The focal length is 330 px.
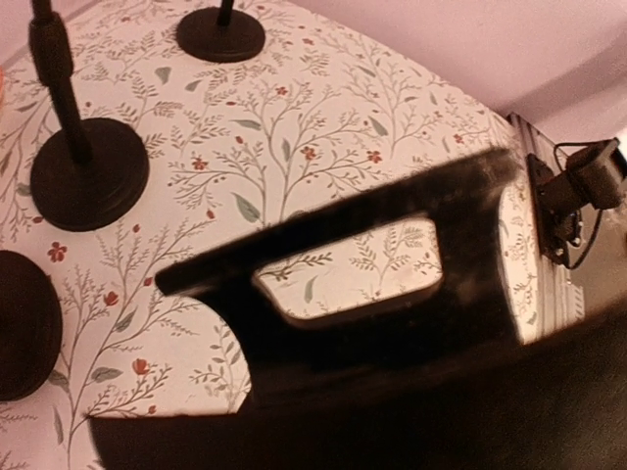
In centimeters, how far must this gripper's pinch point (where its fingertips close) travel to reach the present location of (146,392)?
15.8

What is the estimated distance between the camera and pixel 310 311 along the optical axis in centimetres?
25.3

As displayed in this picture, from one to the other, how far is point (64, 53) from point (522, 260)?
1.592 ft

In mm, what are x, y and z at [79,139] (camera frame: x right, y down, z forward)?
(-169, -67, 199)

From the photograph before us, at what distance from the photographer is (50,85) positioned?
0.471 feet

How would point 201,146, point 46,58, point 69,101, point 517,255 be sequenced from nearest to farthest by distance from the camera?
point 46,58, point 69,101, point 201,146, point 517,255

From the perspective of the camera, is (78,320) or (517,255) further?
(517,255)

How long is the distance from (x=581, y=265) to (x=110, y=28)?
764 mm

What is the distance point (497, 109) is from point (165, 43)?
0.58 metres

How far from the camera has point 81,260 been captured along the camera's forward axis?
0.691 ft

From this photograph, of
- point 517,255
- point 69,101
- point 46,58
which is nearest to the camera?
point 46,58

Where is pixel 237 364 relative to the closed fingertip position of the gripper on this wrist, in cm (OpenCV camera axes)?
(-5.2, 4.2, 12.5)

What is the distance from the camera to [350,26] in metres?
0.50

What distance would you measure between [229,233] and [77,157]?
0.456 ft

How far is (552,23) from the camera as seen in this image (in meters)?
0.37

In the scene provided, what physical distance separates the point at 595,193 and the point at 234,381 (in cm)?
46.8

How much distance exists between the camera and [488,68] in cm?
48.9

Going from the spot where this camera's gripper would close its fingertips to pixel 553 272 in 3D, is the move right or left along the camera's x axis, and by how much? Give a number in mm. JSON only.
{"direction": "right", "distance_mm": 333}

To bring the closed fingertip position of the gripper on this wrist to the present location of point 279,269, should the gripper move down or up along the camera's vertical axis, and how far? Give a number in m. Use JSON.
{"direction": "up", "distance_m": 0.021}

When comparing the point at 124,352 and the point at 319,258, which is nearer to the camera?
the point at 124,352

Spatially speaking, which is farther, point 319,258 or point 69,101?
point 319,258

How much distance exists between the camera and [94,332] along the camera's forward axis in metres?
0.19

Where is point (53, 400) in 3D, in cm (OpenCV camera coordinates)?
(-17.7, 11.7, 16.2)

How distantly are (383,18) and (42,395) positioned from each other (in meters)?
0.65

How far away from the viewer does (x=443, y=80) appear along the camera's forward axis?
0.49 metres

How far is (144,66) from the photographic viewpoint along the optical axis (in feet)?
1.02

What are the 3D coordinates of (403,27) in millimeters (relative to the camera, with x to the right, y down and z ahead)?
(156, -343, 479)
